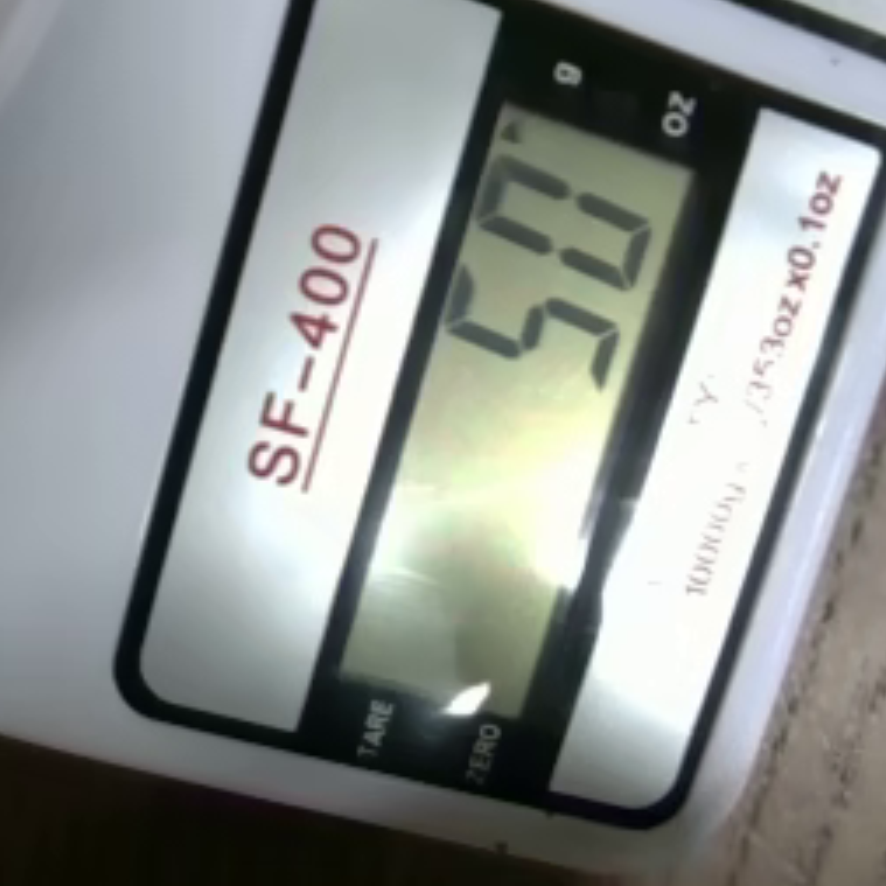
To place the white scale near (281, 478) at the display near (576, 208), the robot would have to move it horizontally to the right in the image.
Looking at the image, the display is positioned relative to the white scale near (281, 478) in this vertical direction: up.
